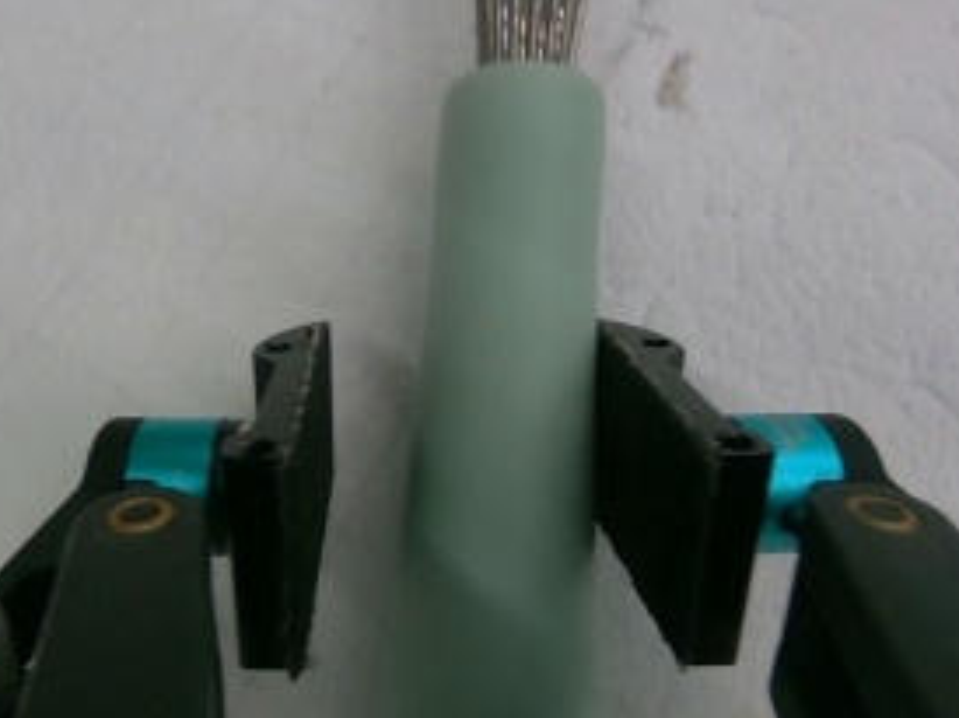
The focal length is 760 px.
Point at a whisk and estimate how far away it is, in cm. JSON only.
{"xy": [491, 625], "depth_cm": 7.6}
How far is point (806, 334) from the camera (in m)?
0.104
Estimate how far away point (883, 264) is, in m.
0.105
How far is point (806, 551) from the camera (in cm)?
6.3
